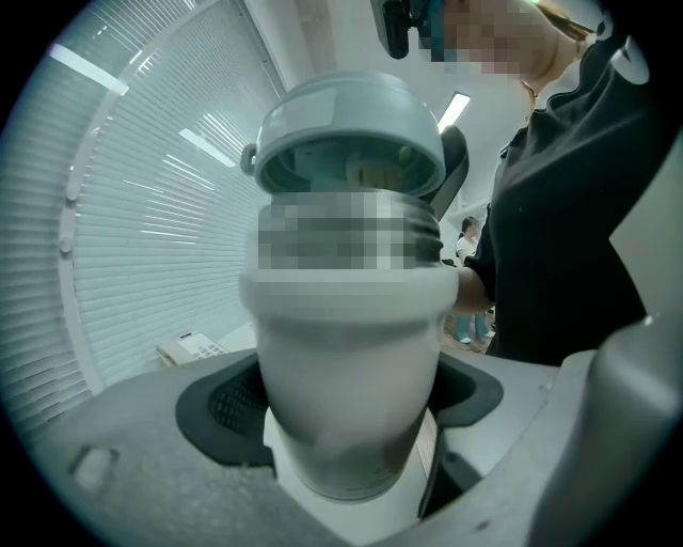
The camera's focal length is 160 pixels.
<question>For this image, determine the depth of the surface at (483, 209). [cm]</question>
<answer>~228.8cm.</answer>
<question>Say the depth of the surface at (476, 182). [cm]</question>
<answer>~252.0cm.</answer>
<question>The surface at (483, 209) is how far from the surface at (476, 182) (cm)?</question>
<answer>~79.5cm.</answer>
